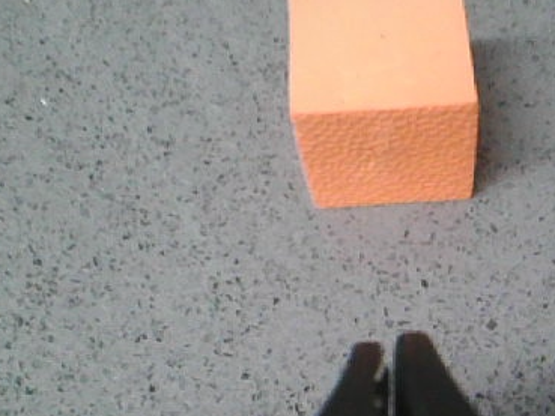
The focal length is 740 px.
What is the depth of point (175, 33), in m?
0.330
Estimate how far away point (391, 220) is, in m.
0.274
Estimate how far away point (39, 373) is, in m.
0.248
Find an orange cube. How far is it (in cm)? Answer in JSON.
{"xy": [384, 104], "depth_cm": 22.6}
